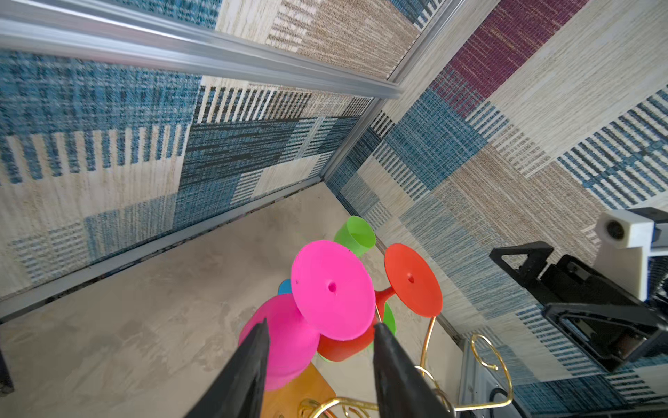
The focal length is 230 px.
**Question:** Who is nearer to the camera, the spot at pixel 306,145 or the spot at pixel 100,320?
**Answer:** the spot at pixel 100,320

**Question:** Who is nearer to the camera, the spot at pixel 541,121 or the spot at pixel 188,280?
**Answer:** the spot at pixel 188,280

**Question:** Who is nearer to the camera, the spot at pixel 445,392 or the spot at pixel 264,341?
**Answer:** the spot at pixel 264,341

